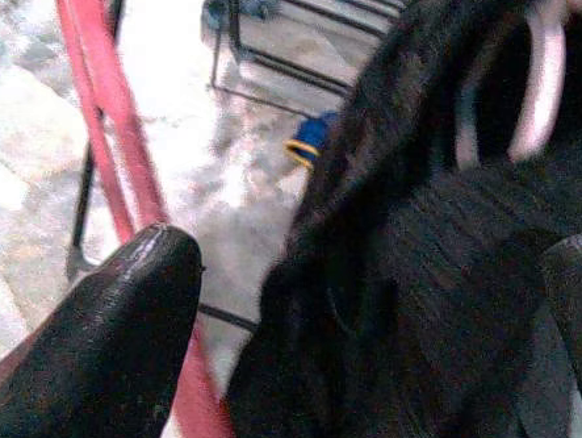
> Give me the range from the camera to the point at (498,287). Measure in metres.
about 0.095 metres
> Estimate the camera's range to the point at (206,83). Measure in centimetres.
about 117.7 centimetres
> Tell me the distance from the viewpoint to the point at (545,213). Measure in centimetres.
about 9.4 centimetres
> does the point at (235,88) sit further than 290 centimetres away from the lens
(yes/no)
no
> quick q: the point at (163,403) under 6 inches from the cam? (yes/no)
yes
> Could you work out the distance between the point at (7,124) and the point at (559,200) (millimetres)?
about 1069 millimetres
